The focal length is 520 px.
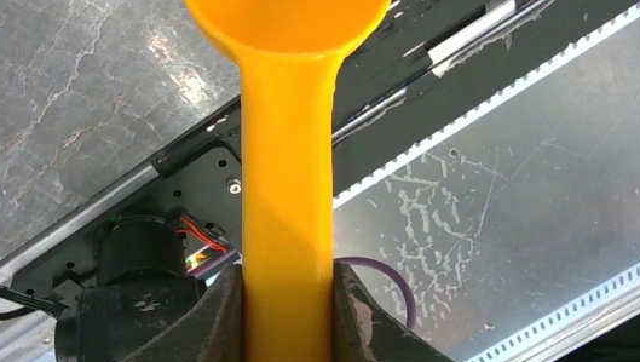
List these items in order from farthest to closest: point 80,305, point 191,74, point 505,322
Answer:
point 505,322 > point 191,74 > point 80,305

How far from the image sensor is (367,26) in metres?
0.134

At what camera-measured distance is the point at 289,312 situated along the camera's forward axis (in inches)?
4.81

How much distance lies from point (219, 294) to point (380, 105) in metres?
0.300

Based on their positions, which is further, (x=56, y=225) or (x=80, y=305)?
(x=56, y=225)

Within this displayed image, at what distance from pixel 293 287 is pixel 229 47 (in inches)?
2.38

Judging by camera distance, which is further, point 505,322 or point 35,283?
point 505,322

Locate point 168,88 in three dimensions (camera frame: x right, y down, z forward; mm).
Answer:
(-99, -60, 339)

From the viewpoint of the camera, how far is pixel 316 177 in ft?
0.417

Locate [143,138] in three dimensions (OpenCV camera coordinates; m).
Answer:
(-0.121, -0.029, 0.354)

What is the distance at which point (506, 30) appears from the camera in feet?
1.279

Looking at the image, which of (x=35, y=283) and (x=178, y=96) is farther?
(x=35, y=283)

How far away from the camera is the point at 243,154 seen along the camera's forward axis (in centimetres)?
13.0

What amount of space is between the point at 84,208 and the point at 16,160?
0.057 m

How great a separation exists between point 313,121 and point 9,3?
24.4cm

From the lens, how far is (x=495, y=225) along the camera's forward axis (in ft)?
1.688

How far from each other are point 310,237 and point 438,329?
0.511 m

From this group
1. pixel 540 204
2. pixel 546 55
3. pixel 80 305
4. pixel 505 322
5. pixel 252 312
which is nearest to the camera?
pixel 252 312

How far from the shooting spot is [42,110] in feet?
1.056

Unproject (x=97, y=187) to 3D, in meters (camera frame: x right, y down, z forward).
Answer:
(-0.158, 0.004, 0.363)

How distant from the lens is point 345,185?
0.427m

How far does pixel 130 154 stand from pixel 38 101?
6.6cm

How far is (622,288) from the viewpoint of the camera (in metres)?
0.664
